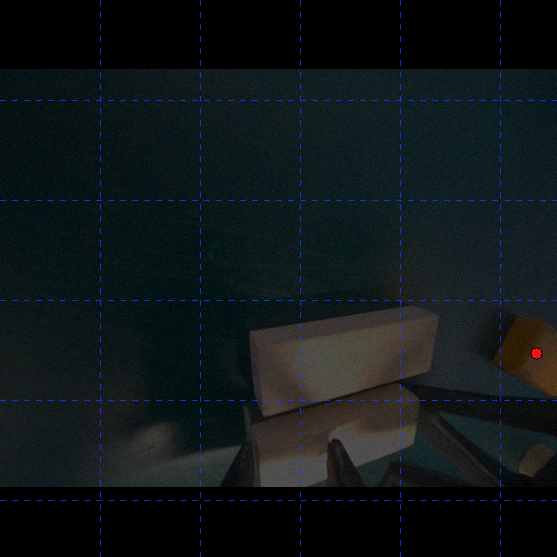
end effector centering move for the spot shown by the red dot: right by 0.136 metres, up by 0.006 metres
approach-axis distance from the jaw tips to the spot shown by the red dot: 0.046 metres
